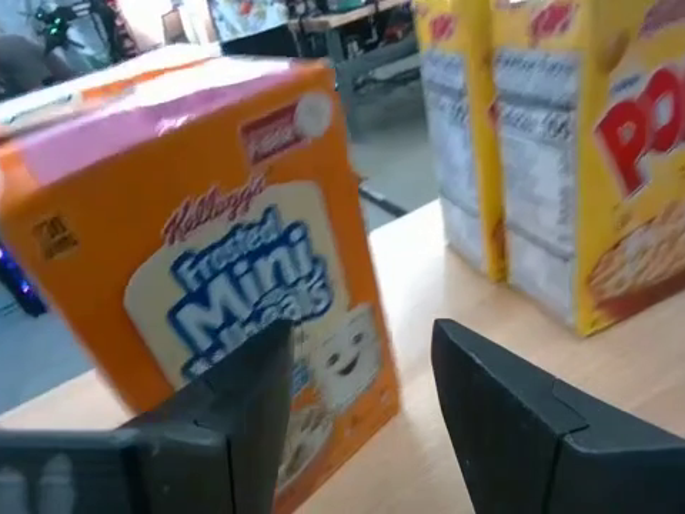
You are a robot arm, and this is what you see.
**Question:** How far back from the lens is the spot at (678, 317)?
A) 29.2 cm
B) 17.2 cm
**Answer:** B

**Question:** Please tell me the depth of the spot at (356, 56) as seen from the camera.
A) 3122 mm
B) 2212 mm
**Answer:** A

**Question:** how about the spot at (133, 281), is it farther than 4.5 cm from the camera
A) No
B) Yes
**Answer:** B

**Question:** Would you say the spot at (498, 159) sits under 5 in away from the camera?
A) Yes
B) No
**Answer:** B

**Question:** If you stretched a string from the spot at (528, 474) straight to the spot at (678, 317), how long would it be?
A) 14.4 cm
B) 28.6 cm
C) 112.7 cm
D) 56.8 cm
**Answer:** A

